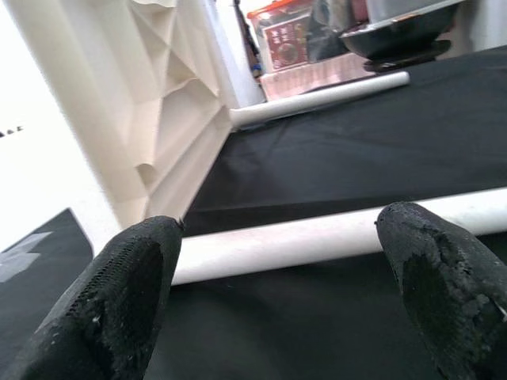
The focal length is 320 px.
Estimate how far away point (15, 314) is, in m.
0.308
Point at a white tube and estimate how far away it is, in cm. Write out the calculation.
Position in the image: (282, 107)
Endpoints: (230, 119), (409, 79)
Span in pixels = sqrt((409 - 230)^2 + (119 - 79)^2) = 183 px
Actual span: about 35.9 cm
Distance from the camera = focal length * actual span / span in pixels = 320 * 35.9 / 183 = 62.8 cm
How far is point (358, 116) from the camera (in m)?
0.545
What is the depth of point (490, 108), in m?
0.414
